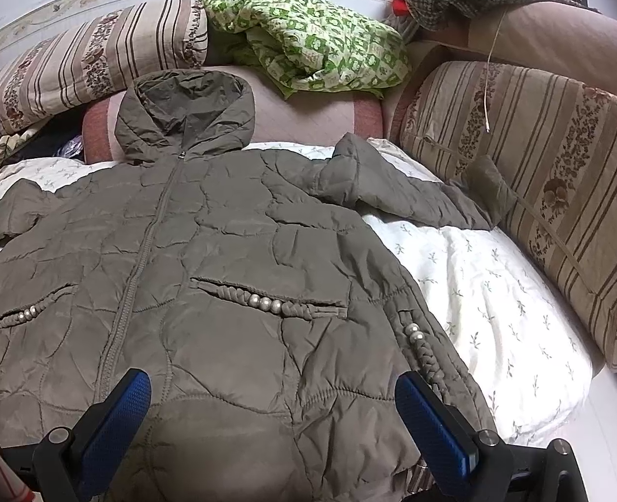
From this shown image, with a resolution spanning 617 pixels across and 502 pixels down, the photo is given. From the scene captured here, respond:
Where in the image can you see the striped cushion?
(548, 182)

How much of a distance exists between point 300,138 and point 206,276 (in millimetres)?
555

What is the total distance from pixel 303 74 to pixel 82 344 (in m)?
0.683

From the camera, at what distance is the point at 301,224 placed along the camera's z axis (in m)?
0.345

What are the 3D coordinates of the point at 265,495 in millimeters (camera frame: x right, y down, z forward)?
(-21, 137, 129)

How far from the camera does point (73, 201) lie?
1.261 ft

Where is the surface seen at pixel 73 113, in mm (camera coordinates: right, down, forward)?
(-638, -417, 596)

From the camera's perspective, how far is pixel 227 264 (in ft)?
0.900

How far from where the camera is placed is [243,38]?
0.716 m

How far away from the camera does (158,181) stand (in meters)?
0.452

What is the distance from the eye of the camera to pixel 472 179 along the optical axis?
0.512 metres

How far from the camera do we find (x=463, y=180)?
0.537 m

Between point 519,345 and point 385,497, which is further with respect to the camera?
point 519,345

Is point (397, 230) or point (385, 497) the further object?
point (397, 230)

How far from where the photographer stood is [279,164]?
1.711 ft

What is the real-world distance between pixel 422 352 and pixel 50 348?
28.1cm

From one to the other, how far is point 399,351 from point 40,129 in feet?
3.289

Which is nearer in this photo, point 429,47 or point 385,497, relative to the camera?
point 385,497
